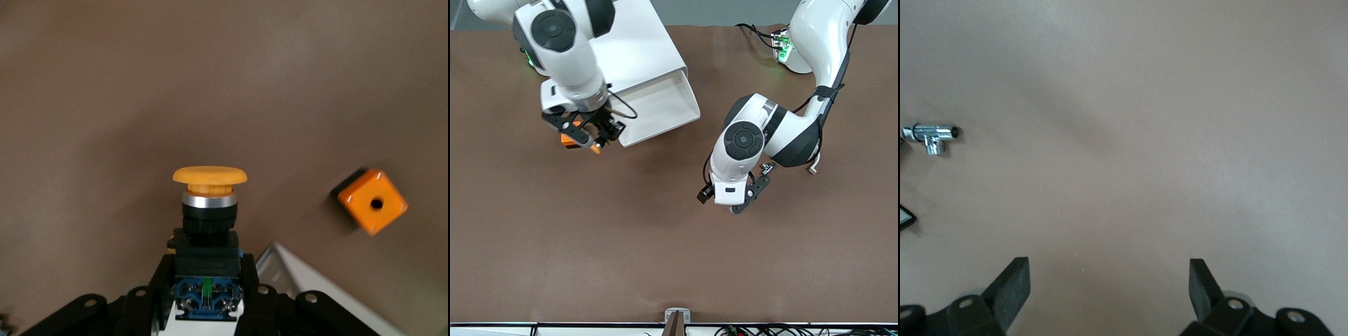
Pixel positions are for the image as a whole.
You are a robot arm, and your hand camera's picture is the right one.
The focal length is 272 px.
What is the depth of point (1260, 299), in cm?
38.1
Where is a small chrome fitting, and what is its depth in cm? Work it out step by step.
Location: (931, 136)
Edge pixels: (929, 154), (930, 124)
Apparent size = sqrt((930 - 929)^2 + (154 - 124)^2) = 30 px
Real size: about 3.7 cm
Depth = focal length * real size / apparent size = 272 * 3.7 / 30 = 33.5 cm
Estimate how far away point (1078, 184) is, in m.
0.354
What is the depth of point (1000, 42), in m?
0.321
